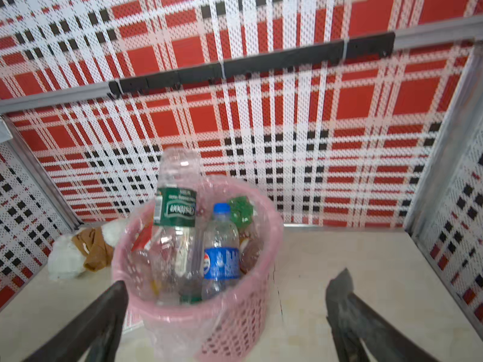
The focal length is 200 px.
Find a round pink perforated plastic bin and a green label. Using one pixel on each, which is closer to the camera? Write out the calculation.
Round pink perforated plastic bin: at (210, 322), depth: about 22.3 cm
Green label: at (174, 213), depth: about 29.7 cm
Comparison: 22.3 < 29.7
Closer: round pink perforated plastic bin
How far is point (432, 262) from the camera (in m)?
0.489
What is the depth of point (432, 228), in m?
0.527
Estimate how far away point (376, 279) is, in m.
0.477
